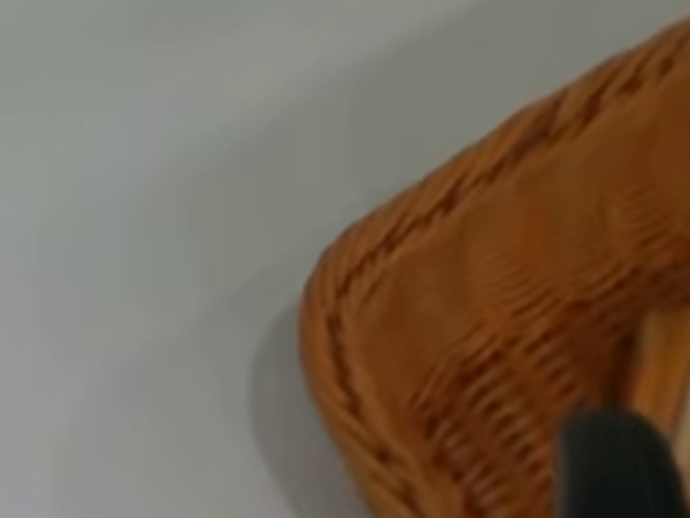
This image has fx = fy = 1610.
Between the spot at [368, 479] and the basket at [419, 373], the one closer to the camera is the spot at [368, 479].
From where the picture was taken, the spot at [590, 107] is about 0.438 meters away.
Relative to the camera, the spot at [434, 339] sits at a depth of 0.472 meters.
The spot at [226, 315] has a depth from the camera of 0.501 meters.
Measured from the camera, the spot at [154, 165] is 0.514 meters away.
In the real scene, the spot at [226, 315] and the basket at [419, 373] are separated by 0.066 meters, point to point.
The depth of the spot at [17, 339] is 0.492 meters.
